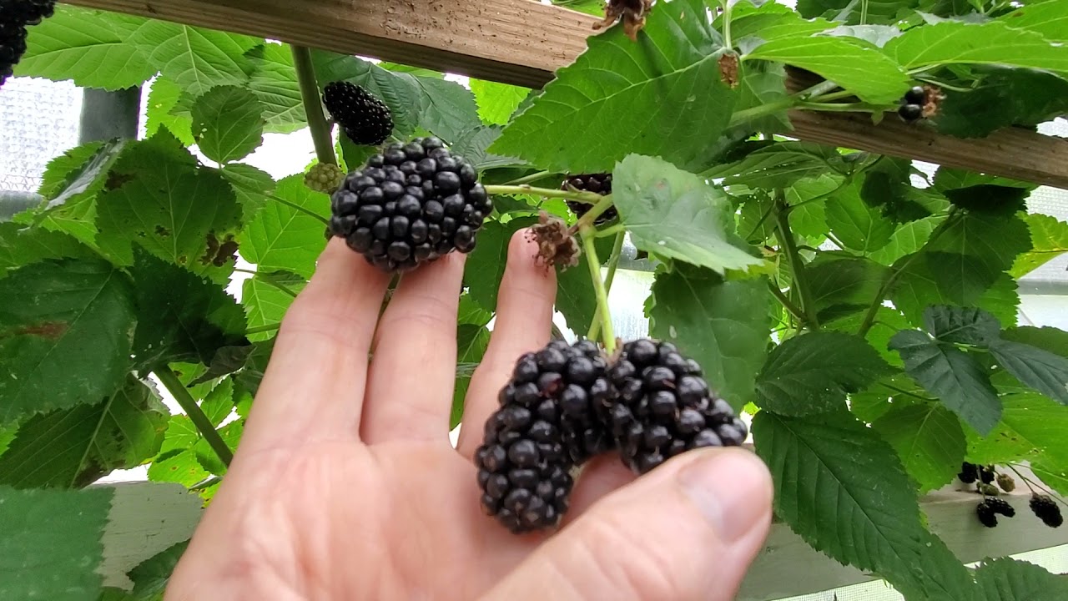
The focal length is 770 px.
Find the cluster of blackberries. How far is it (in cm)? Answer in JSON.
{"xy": [591, 423], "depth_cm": 13.0}
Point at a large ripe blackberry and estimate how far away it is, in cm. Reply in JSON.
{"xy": [541, 434], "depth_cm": 12.5}
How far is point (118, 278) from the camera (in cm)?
18.6
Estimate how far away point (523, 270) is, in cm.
18.4
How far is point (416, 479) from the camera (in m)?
0.159
